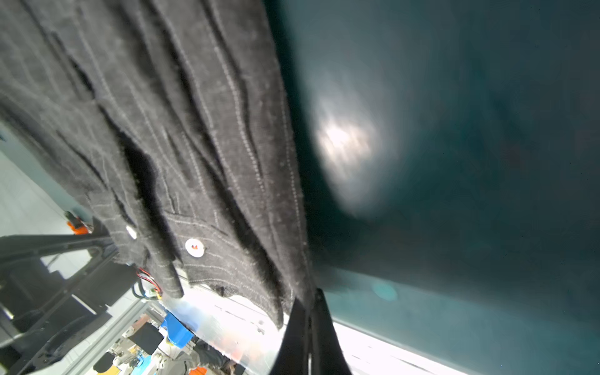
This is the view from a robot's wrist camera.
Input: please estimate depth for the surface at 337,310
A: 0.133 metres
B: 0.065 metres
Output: A
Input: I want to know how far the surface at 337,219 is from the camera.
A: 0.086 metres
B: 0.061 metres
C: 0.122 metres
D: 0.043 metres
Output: A
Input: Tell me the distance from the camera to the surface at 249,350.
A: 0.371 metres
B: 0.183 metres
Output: A
